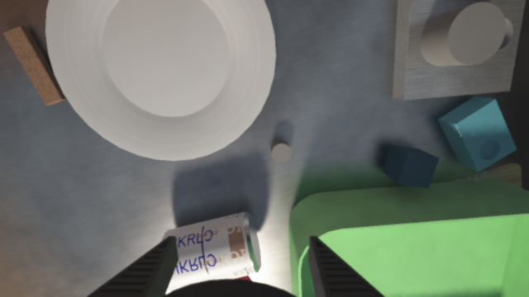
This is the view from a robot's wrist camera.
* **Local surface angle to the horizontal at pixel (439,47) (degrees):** 90 degrees
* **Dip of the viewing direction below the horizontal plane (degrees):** 74 degrees
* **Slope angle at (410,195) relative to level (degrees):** 90 degrees
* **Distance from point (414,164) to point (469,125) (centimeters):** 7.7 centimetres
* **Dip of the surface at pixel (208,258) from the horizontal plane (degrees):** 23 degrees
